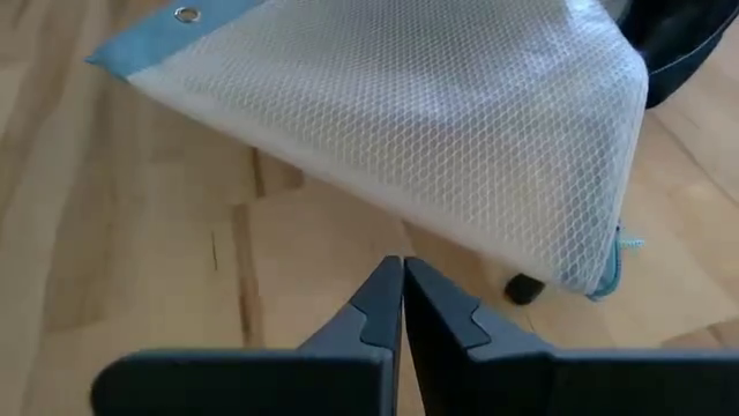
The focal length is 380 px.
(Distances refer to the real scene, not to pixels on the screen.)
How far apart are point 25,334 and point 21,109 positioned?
0.165 meters

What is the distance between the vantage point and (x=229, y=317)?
0.557 feet

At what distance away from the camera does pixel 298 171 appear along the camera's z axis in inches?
8.47

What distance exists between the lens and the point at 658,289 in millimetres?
173

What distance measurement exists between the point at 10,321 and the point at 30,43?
23.3cm

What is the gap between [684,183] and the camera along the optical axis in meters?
0.205

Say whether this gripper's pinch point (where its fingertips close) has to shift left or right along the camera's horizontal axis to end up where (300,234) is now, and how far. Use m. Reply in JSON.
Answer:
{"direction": "left", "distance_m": 0.046}

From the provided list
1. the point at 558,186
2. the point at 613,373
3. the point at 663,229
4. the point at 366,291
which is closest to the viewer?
the point at 613,373

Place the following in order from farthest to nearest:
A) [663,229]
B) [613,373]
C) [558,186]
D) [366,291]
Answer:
[663,229] > [558,186] > [366,291] > [613,373]

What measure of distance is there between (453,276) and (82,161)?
0.224m

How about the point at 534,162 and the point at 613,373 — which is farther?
the point at 534,162

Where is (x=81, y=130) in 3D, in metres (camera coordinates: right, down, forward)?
(-0.183, -0.050, 0.235)

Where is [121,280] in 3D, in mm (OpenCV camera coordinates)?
(-121, 34, 180)

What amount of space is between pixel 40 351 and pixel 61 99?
175 mm

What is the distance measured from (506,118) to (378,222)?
0.262 feet

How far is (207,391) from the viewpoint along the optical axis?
34mm

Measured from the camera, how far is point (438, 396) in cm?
7.2

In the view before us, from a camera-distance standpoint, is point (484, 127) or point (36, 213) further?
point (36, 213)

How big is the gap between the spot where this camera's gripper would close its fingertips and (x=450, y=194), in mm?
51

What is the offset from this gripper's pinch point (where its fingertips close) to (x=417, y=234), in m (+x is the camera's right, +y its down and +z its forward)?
(0.014, -0.006, 0.083)

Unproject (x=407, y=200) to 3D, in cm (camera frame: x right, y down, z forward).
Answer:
(1.5, -0.4, 15.0)

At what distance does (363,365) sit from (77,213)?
231 millimetres

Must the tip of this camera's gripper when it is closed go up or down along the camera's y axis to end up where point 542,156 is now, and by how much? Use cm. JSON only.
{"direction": "up", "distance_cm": 4.0}

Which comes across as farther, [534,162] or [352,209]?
[352,209]

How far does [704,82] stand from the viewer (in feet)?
0.823

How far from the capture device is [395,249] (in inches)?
7.39

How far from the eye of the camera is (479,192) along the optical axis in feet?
0.485
